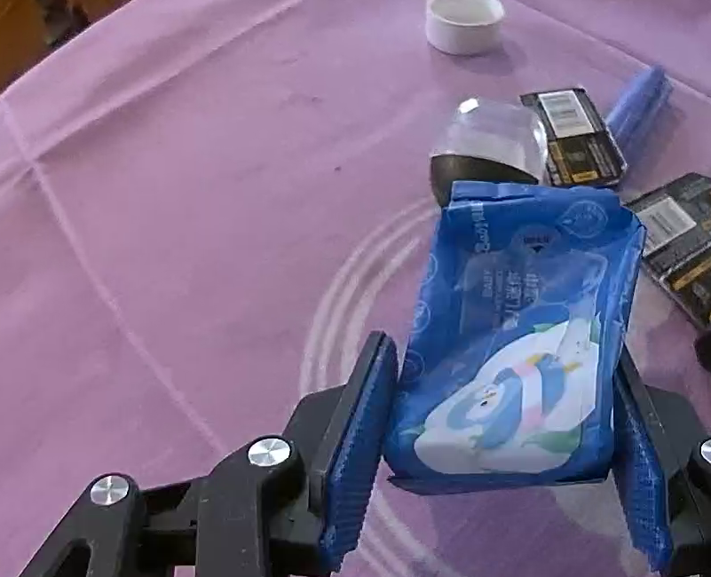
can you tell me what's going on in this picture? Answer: a black gripper with blue ridged pads is holding a blue packet over a pinkish-purple cloth, with a few other small items lying behind it.
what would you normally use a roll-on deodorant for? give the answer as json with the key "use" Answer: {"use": "putting on your underarms to reduce sweat and smell"}
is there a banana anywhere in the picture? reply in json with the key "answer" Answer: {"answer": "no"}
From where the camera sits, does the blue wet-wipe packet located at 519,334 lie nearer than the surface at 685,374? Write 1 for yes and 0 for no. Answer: 1
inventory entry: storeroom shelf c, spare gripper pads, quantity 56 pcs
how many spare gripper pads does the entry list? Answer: 56 pcs
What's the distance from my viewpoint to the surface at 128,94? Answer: 236 mm.
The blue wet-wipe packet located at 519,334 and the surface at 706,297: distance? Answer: 91 mm.
